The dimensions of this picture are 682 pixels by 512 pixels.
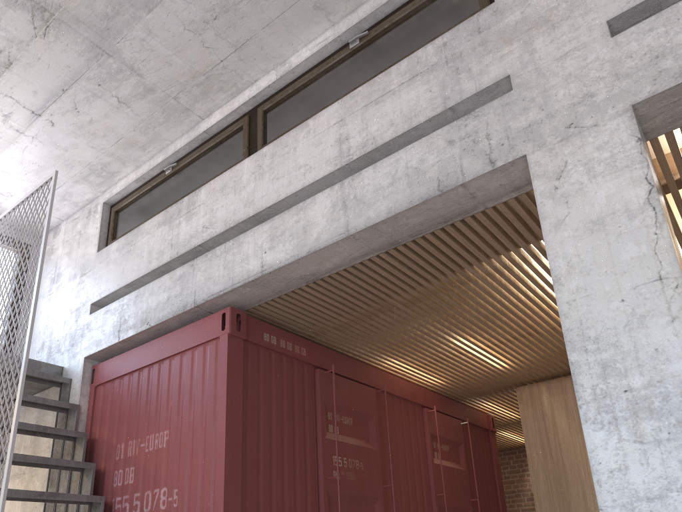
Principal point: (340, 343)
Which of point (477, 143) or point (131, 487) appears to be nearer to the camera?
point (477, 143)

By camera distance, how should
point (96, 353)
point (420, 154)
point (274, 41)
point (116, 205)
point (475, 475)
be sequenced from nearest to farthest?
point (420, 154), point (274, 41), point (96, 353), point (116, 205), point (475, 475)

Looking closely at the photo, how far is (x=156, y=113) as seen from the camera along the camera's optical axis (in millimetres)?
5196

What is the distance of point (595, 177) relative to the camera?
2823mm

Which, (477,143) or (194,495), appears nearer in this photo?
(477,143)

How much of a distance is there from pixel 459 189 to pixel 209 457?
98.6 inches

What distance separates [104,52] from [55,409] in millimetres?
3067

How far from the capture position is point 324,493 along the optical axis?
4.80 metres

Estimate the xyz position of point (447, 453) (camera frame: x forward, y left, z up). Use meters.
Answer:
(6.78, -1.23, -1.27)

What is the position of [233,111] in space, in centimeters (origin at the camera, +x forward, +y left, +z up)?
(506, 93, 201)

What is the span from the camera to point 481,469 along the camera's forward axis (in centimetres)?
745

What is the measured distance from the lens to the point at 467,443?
7324 mm

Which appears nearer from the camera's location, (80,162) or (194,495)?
(194,495)

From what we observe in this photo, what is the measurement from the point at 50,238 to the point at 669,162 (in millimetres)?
6246

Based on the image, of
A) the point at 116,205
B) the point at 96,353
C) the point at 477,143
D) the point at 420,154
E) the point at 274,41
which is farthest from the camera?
the point at 116,205

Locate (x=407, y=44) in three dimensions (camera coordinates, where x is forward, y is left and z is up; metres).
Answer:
(4.05, -0.46, 2.08)

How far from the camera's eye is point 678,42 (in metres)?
2.75

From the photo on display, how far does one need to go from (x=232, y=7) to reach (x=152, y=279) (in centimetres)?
233

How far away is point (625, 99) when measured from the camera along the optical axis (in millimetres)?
2835

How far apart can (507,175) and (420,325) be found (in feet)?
6.80

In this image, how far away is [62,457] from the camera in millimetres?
5251

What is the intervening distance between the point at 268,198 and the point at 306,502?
2.39 meters

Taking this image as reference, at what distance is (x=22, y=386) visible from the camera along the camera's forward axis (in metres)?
3.87
